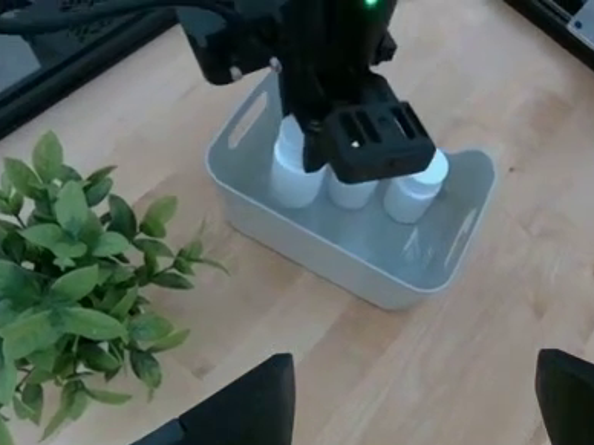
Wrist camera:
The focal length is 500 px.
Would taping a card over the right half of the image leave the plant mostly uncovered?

yes

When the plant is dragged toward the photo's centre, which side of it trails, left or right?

left

